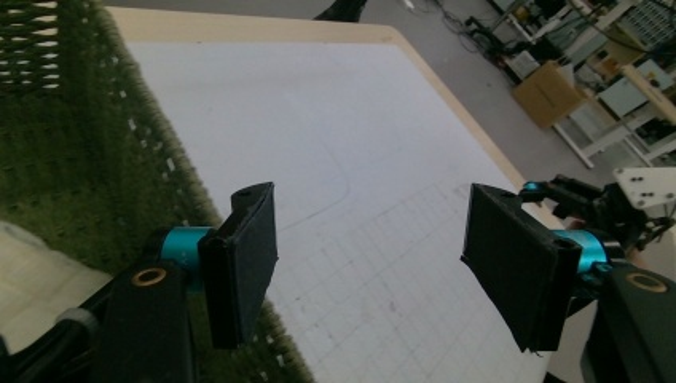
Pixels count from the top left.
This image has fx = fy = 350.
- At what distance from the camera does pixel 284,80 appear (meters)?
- Roughly 0.417 meters from the viewpoint.
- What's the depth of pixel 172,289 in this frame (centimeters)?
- It's about 6.2 centimeters away.
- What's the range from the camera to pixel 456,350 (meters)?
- It's roughly 0.335 meters from the lens.
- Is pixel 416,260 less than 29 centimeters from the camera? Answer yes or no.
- No
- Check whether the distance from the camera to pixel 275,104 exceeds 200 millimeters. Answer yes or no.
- Yes
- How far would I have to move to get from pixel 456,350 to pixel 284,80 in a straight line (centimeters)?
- Roughly 34.9 centimeters.
